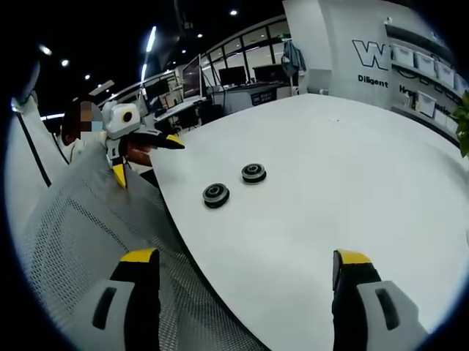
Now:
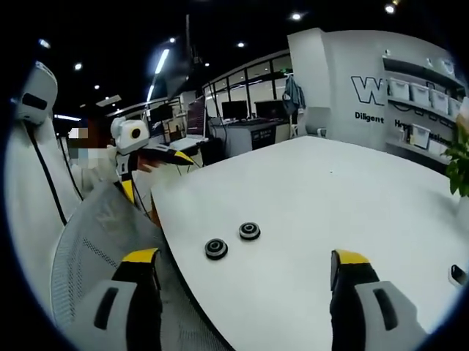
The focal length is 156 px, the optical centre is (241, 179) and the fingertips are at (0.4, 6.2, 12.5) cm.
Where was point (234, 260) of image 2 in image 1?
[236, 207]
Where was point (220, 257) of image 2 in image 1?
[220, 204]
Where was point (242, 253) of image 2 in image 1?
[245, 198]
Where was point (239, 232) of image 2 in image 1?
[242, 174]
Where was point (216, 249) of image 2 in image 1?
[215, 194]
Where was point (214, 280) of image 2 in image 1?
[213, 231]
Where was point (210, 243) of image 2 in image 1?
[209, 189]
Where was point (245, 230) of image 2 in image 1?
[248, 171]
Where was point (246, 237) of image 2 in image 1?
[250, 178]
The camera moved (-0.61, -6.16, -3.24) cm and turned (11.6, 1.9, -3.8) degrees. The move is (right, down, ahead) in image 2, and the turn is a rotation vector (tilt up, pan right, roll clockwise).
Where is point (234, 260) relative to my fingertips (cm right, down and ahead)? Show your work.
In image 1: (236, 207)
Lens distortion: too large to triangulate
Depth ≈ 26.3 cm
Right of the camera ≈ -1.4 cm
Down from the camera ≈ 15.2 cm
From the fingertips = (right, down, depth) - fingertips = (-1.4, 15.2, 26.3) - (0.4, 6.2, 12.5) = (-1.8, 9.0, 13.8) cm
Between the fingers? no
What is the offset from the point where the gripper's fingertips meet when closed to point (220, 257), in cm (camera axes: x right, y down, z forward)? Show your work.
In image 1: (220, 204)
Lens distortion: too large to triangulate
Depth ≈ 26.5 cm
Right of the camera ≈ -4.0 cm
Down from the camera ≈ 14.7 cm
From the fingertips = (right, down, depth) - fingertips = (-4.0, 14.7, 26.5) - (0.4, 6.2, 12.5) = (-4.4, 8.5, 14.0) cm
Between the fingers? no
